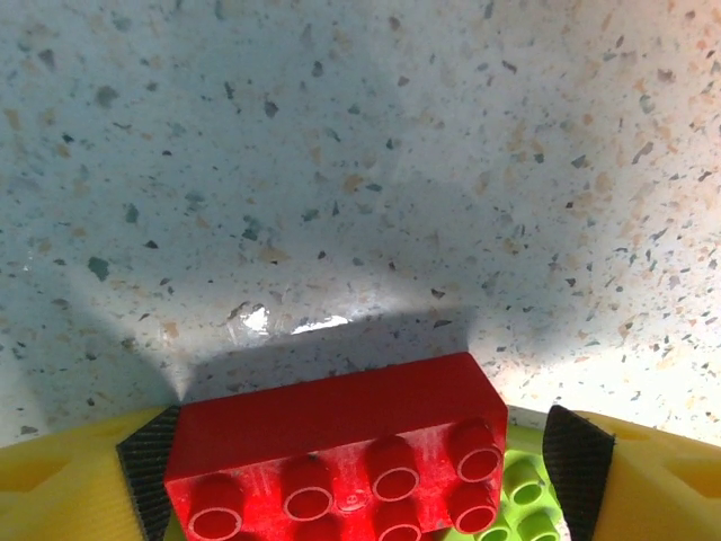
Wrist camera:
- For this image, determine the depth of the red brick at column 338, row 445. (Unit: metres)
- 0.079 m
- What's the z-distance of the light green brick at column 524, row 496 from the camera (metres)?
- 0.106 m
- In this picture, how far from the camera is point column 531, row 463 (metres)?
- 0.106 m
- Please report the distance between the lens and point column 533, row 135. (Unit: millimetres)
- 80 mm
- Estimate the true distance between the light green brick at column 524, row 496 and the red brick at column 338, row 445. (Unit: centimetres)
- 5.7 cm
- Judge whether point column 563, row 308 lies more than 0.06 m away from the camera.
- yep
